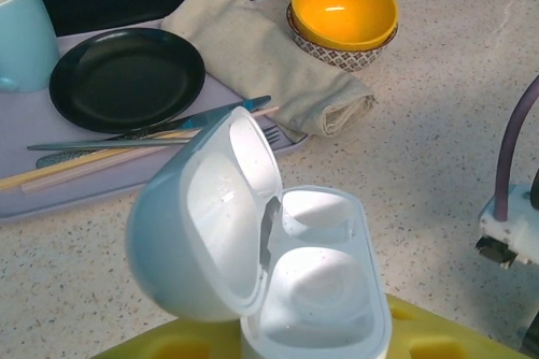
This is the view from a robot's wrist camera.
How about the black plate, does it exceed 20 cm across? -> no
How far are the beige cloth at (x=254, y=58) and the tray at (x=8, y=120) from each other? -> around 24.6 cm
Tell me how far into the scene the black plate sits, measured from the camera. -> around 43.0 cm
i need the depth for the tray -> around 39.6 cm
